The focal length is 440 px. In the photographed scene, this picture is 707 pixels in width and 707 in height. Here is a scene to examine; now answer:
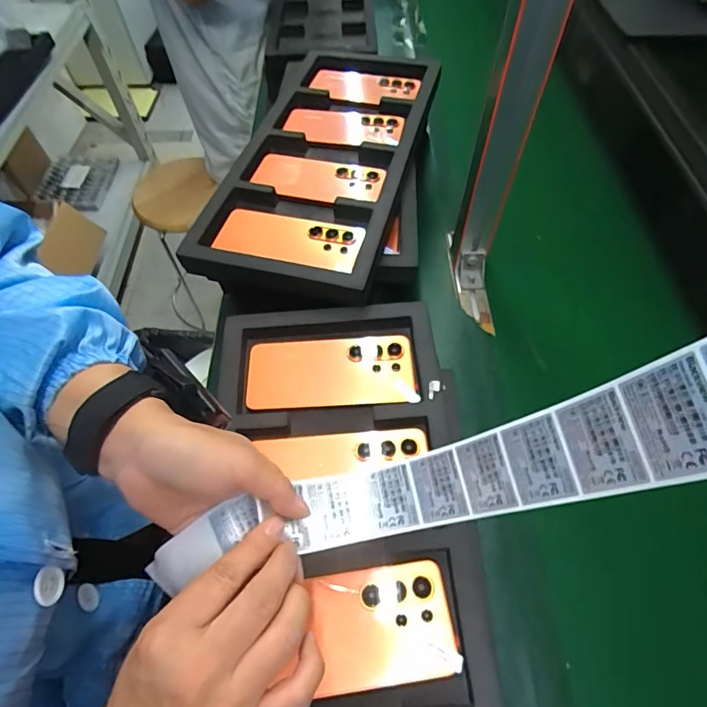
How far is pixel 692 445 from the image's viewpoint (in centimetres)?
15.8

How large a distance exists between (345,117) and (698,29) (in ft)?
3.363

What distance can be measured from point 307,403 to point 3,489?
0.265 metres

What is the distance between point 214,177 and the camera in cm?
121.3

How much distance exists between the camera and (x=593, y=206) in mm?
1234

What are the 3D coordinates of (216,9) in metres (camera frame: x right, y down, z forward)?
(-0.271, -0.681, 0.878)

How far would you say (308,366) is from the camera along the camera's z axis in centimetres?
47.2

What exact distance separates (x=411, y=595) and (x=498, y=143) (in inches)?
19.92

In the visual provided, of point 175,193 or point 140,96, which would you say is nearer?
point 175,193

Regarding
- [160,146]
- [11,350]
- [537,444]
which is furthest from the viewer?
[160,146]

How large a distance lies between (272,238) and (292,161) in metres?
0.138

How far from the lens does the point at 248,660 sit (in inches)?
8.16

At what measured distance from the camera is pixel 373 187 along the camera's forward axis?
57.0 centimetres

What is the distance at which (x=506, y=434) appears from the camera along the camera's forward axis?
0.799 ft

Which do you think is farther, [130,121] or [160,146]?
[160,146]

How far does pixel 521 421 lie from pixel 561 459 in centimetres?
2.8

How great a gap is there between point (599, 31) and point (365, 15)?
597 millimetres

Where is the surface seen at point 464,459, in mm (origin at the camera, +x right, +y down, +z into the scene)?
(67, 64, 269)

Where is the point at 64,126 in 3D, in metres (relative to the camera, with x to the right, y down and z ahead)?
(-1.227, -0.963, 1.885)

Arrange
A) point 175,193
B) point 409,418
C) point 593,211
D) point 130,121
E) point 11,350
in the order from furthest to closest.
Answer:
point 130,121, point 175,193, point 593,211, point 409,418, point 11,350

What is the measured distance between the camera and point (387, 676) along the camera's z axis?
32.5 cm

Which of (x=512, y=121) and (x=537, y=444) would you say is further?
(x=512, y=121)

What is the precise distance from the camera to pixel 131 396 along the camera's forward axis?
261 millimetres
